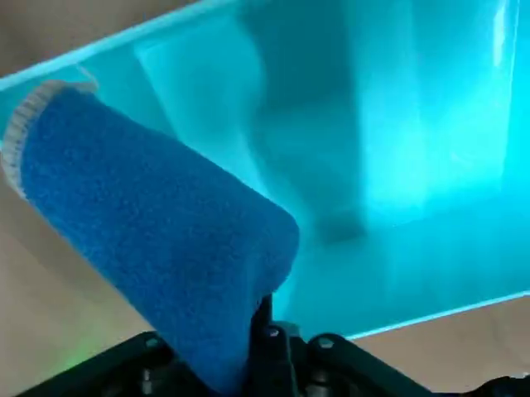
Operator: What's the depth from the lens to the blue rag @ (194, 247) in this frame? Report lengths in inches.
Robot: Roughly 4.1 inches
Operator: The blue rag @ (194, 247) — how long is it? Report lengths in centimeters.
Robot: Roughly 11.4 centimeters
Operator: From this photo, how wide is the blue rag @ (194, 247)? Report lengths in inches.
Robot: Roughly 2.2 inches
